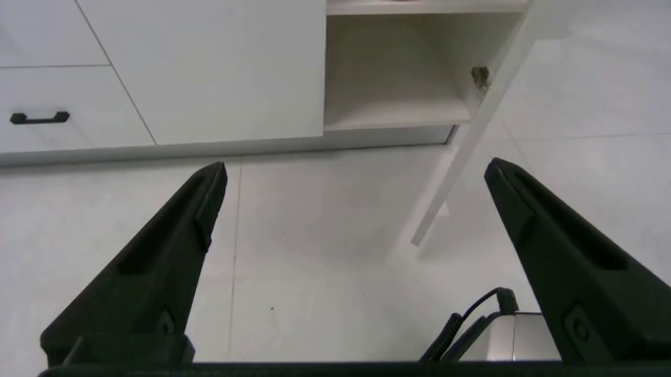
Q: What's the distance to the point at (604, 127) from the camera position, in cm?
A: Approx. 102.2 cm
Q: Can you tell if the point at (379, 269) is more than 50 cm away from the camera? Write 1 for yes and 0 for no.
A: 1
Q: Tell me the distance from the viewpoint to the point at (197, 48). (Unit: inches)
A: Approx. 23.3 in
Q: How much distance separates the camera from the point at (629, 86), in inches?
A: Approx. 45.4 in
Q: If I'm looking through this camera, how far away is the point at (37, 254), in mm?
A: Approx. 707 mm
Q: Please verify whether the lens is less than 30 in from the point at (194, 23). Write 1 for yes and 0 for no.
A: 1
